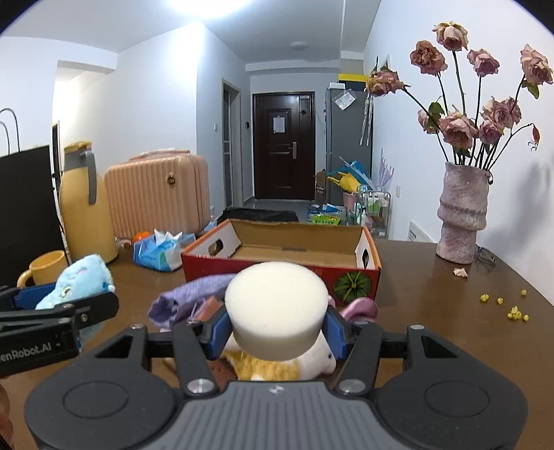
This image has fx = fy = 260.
Can I get the width of the white round sponge at <276, 303>? 48 mm
What's the depth of the cardboard box at <333, 252> in this frame? 591 mm
How much distance separates the camera from the ribbed peach case at <160, 189>? 603 mm
